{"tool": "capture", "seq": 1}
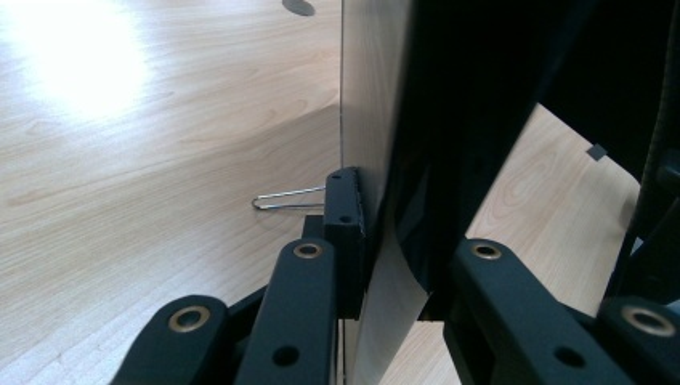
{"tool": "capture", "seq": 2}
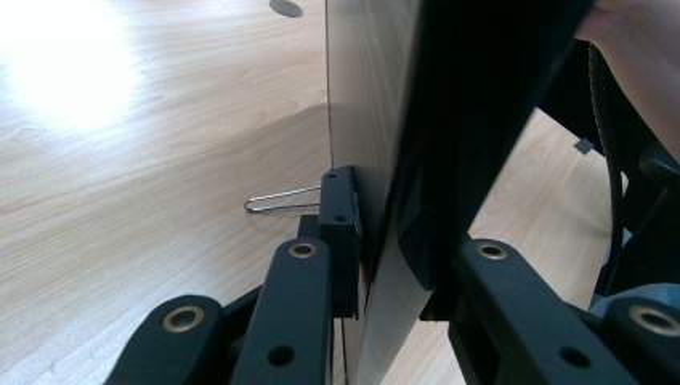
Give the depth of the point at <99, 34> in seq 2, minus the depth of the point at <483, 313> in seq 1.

27.9 cm

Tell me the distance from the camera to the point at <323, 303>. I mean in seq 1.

6.1 cm

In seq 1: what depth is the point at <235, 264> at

24.6 cm

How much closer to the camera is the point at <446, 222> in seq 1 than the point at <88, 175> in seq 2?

18.9 cm

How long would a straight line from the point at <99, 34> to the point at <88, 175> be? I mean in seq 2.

17.9 cm

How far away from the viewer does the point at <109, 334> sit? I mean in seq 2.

19.8 cm

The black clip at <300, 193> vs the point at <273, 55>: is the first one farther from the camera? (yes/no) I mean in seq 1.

No

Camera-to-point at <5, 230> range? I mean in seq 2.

21.3 cm

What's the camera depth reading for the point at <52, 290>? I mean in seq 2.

20.1 cm

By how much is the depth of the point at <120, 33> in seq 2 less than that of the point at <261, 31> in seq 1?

7.7 cm

